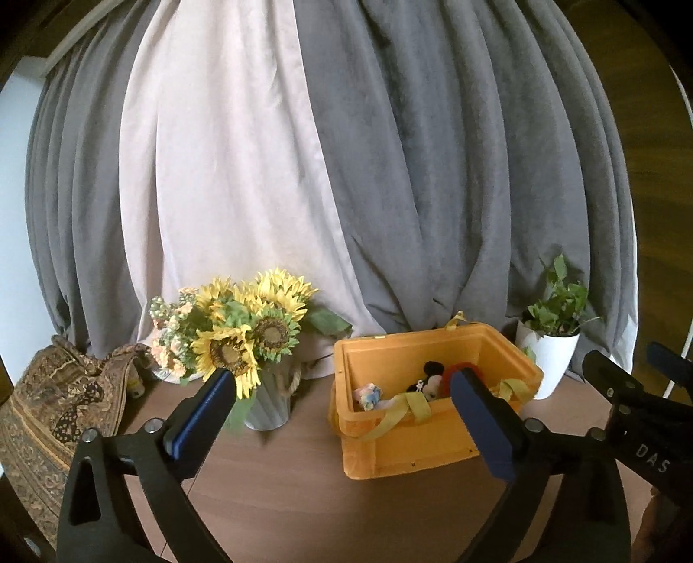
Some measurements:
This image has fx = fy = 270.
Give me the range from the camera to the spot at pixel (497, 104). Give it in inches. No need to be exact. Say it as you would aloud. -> thirteen inches
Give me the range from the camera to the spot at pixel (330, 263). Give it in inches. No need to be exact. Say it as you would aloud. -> nineteen inches
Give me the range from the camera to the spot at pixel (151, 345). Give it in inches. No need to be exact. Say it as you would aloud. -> twelve inches
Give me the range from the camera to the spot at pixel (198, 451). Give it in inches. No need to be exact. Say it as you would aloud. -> three inches
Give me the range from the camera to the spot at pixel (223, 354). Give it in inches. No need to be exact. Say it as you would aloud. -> twelve inches
